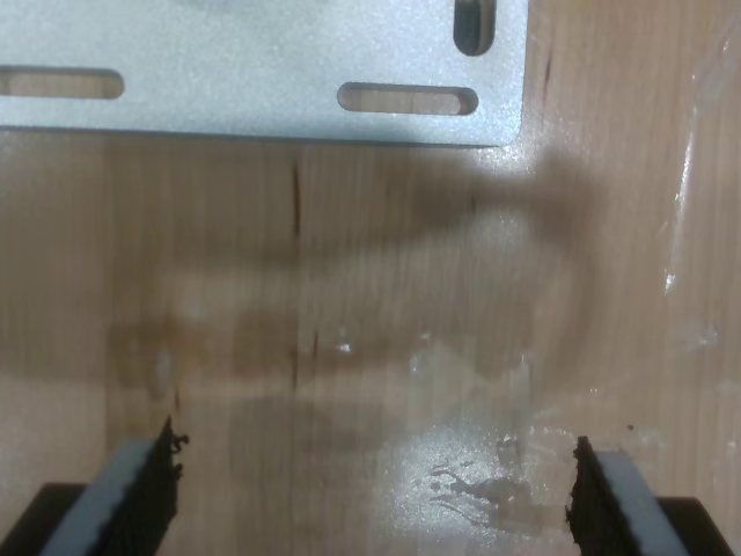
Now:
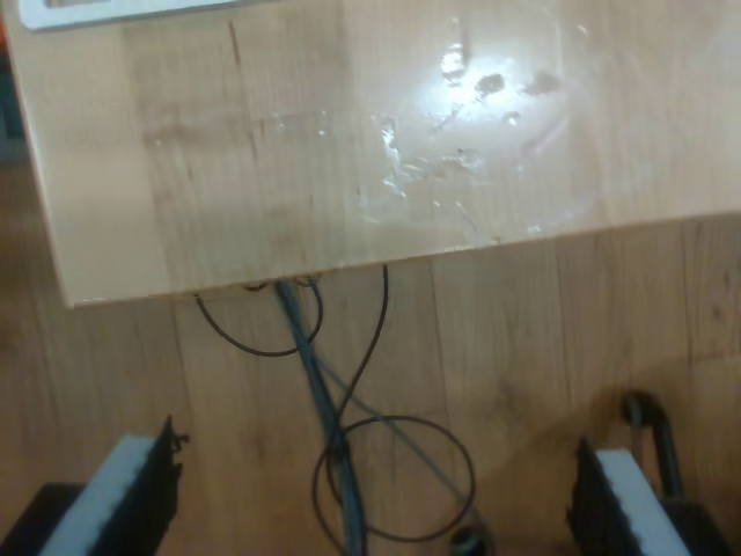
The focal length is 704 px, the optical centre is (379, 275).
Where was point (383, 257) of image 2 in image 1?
out of view
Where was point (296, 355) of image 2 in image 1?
hidden
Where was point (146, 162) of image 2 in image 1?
[106, 368]
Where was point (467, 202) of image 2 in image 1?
hidden
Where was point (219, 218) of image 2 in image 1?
[214, 475]
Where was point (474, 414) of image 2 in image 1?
hidden
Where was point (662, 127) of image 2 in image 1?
out of view
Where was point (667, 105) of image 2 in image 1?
out of view
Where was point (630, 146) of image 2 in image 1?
out of view
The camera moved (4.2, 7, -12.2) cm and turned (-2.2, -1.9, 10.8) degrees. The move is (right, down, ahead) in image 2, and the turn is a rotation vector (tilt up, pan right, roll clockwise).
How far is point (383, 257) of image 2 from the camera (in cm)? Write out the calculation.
In image 1: out of view, so can't triangulate
Estimated depth ≈ 30.1 cm
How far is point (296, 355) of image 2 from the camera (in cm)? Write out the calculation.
In image 1: hidden, so can't triangulate
Estimated depth ≈ 110.4 cm
